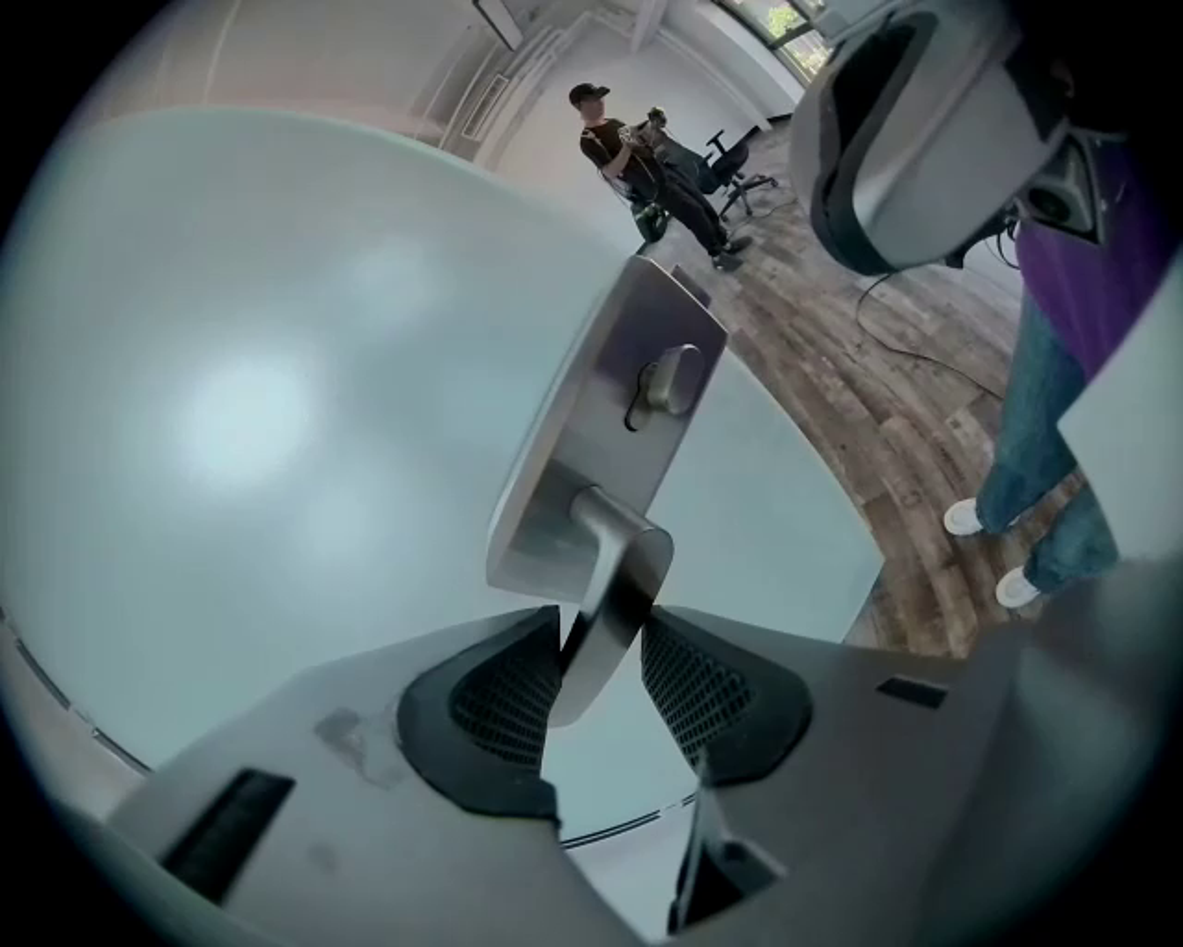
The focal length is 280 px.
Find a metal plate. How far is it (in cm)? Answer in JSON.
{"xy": [581, 444], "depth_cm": 12.3}
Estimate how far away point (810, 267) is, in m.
1.135
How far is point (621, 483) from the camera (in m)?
0.128
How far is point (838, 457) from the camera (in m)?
0.847
